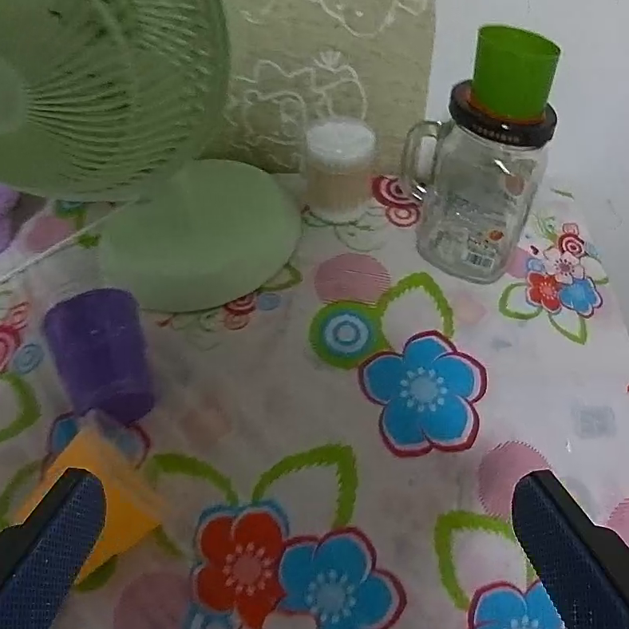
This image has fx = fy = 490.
Q1. What is the position of the purple cup expressed in the camera frame? Axes: x right, y down, z forward. Answer in centimeters.
A1. -12.4, 1.1, 28.1

